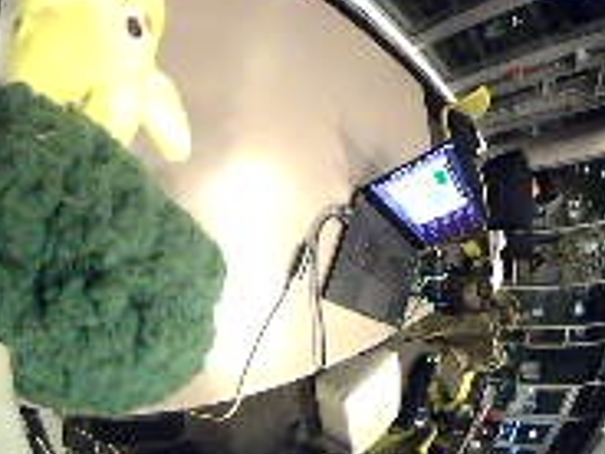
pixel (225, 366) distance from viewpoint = 0.359 m
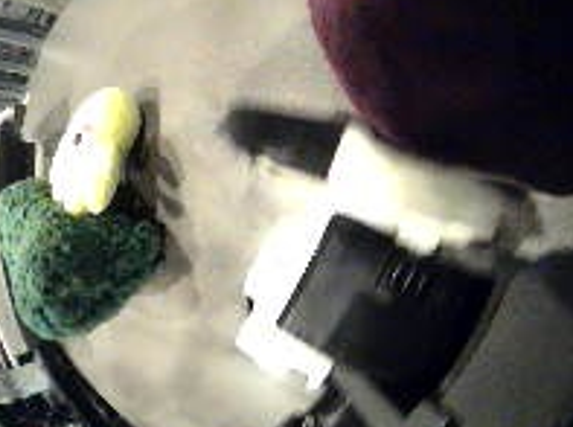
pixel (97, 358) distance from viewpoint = 0.213 m
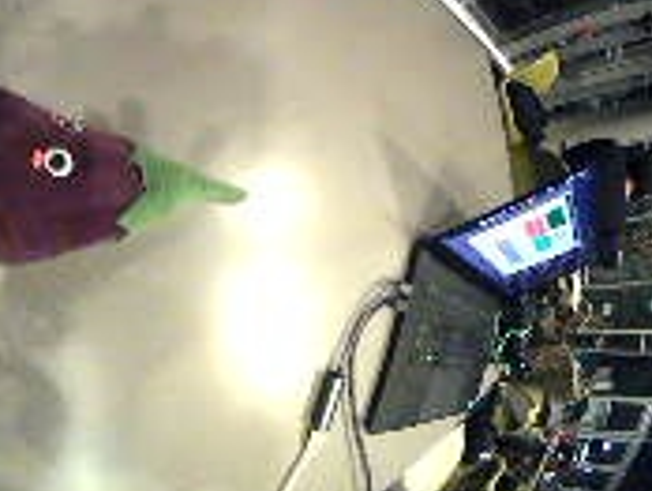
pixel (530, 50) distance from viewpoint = 2.256 m
